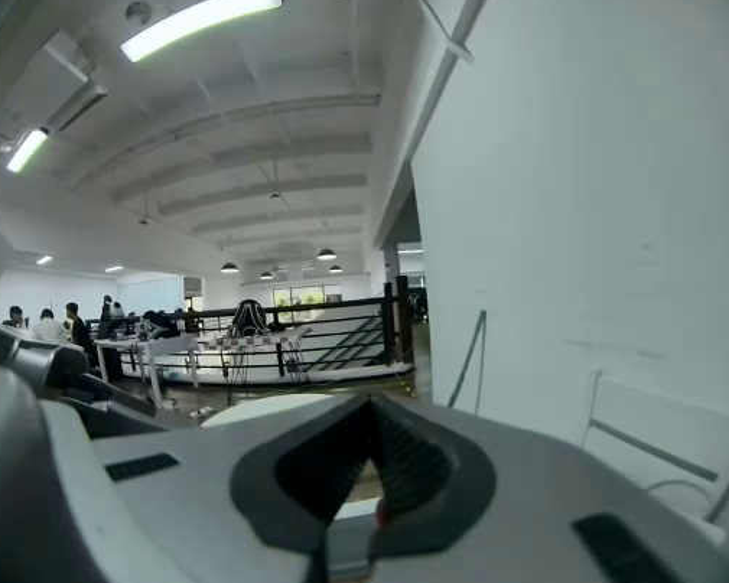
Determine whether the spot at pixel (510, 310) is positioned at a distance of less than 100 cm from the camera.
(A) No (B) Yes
(B) Yes

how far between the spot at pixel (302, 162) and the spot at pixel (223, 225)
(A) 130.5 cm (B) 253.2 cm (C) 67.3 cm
(B) 253.2 cm

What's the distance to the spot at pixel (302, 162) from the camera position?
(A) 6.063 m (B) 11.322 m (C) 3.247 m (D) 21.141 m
(C) 3.247 m

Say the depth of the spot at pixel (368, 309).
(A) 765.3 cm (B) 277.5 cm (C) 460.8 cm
(B) 277.5 cm

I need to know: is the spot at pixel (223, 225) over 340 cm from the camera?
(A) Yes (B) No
(A) Yes

